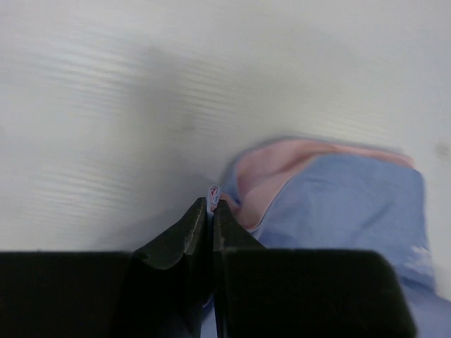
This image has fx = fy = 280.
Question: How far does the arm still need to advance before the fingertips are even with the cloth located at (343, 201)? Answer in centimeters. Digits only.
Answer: 2.2

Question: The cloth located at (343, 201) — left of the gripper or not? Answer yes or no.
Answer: No.

